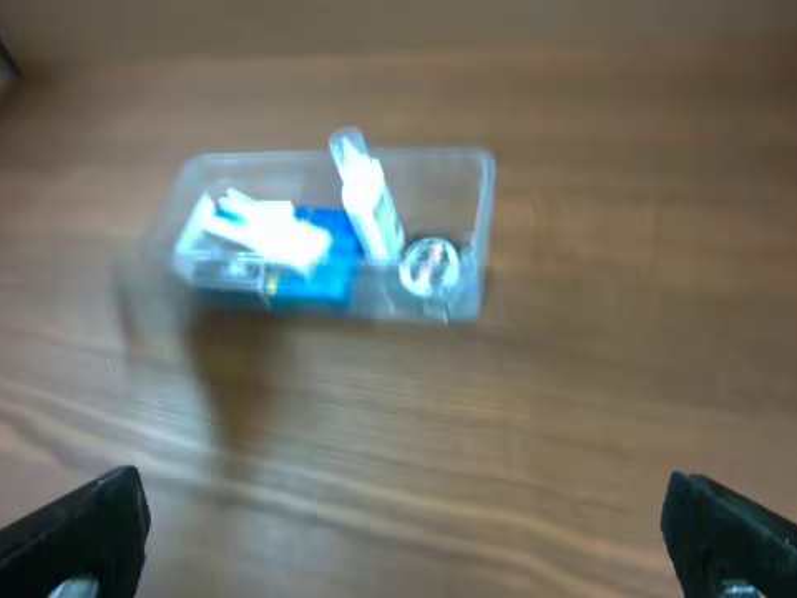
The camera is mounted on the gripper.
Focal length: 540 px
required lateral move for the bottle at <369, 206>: Left.
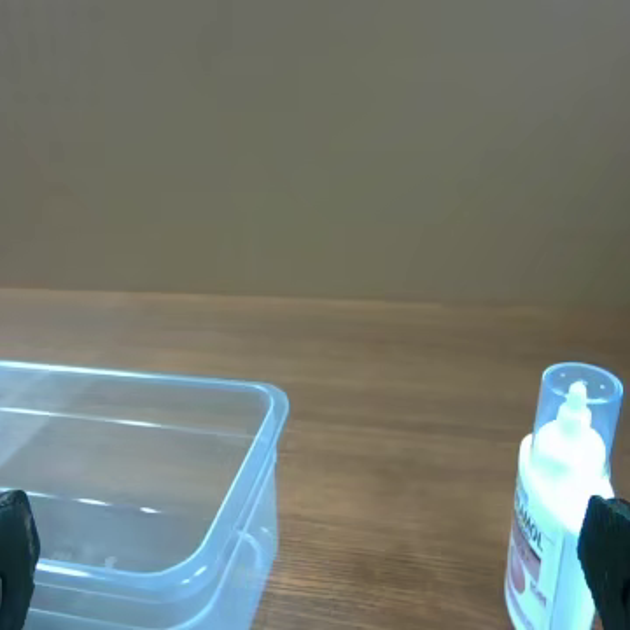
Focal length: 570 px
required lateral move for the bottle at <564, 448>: Right.
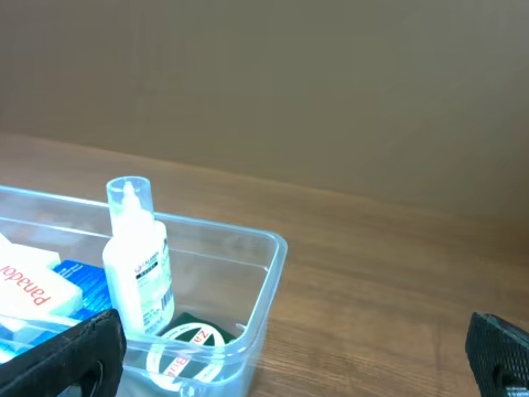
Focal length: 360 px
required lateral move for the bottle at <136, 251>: Left.
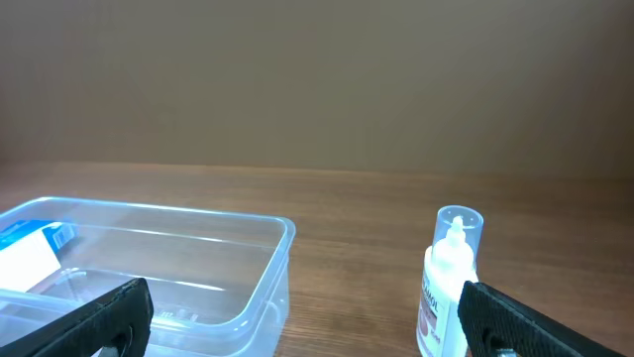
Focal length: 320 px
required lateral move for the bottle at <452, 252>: Right.
